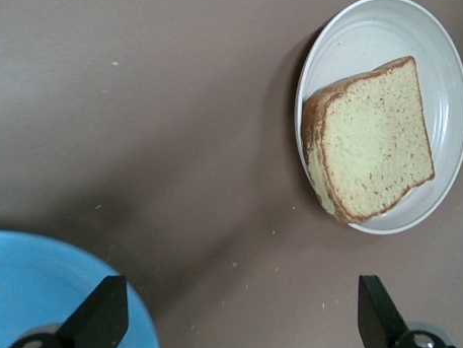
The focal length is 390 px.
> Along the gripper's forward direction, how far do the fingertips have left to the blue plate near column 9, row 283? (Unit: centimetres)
Estimated 4.4 cm.
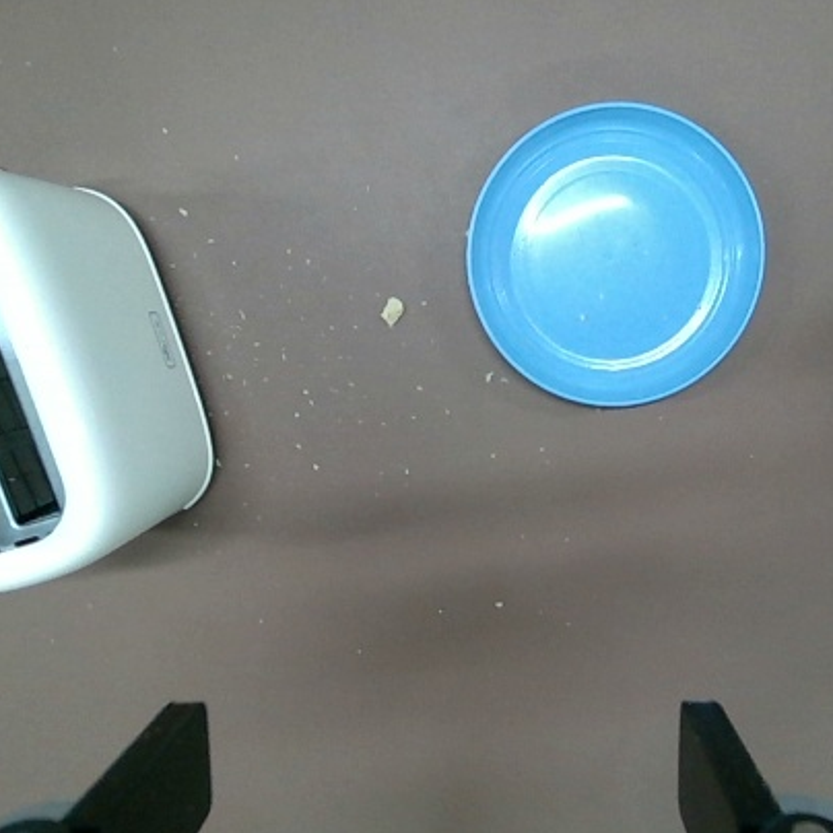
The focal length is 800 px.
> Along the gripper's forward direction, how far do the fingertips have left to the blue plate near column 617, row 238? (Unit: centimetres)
Estimated 39.1 cm.
